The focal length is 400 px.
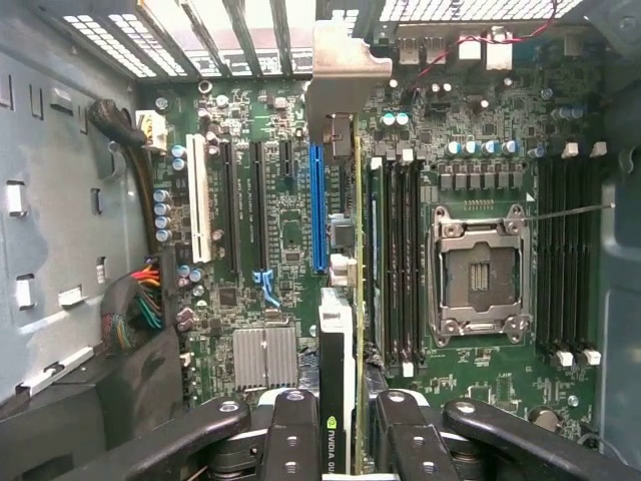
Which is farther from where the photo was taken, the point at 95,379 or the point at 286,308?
the point at 286,308

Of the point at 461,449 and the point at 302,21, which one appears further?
the point at 302,21

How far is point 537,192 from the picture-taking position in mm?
284

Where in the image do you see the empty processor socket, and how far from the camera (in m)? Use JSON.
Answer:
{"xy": [480, 271], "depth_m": 0.286}

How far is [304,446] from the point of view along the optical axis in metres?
0.08

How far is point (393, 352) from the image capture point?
28.6 cm

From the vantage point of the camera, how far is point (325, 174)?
0.911 ft

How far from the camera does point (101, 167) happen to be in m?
0.23

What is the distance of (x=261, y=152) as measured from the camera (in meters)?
0.27

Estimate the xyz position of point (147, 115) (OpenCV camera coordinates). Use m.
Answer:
(-0.110, -0.083, 0.251)

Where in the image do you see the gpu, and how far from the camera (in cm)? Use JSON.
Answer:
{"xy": [337, 341], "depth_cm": 12.5}

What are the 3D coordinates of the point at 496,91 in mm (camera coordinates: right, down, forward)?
(125, -109, 277)

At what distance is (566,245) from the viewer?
0.933 ft

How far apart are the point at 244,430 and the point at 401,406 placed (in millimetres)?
41

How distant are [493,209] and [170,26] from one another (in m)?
0.23

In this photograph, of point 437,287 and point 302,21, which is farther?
point 437,287

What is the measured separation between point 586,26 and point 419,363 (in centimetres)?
24.4

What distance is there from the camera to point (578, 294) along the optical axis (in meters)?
0.29

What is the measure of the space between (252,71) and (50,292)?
0.577 ft
